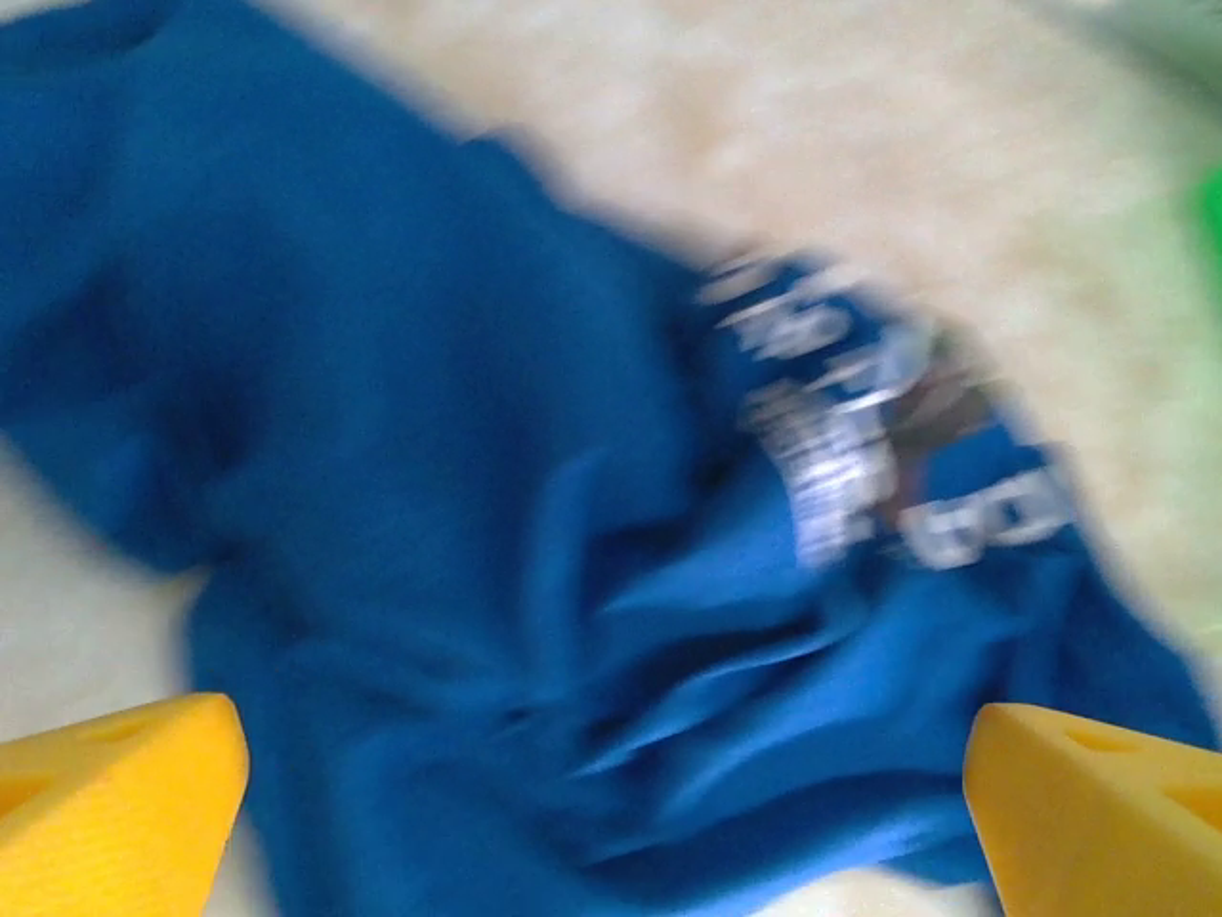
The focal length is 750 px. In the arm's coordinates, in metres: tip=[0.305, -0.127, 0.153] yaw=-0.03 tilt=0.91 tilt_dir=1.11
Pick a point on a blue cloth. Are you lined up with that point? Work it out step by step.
Blue cloth: pixel (440, 497)
Where the gripper would land, going straight down: (402, 736)
Gap right in the image ≈ 0.001 m
Gap up in the image ≈ 0.056 m
Image right, in the arm's axes = (cos(yaw), sin(yaw)) = (cos(-0.03), sin(-0.03)) = (1.000, -0.030)
Image up, in the arm's axes = (-sin(yaw), cos(yaw)) = (0.030, 1.000)
Move = gap right * image right + gap up * image up = 0.001 * (1.000, -0.030) + 0.056 * (0.030, 1.000) = (0.003, 0.056) m
Target = tip + move = (0.305, -0.127) + (0.003, 0.056) = (0.308, -0.071) m
Distance to move = sqrt(0.003^2 + 0.056^2) = 0.056 m
Lined up (within 0.02 m)? 0.056 >= 0.02, so no
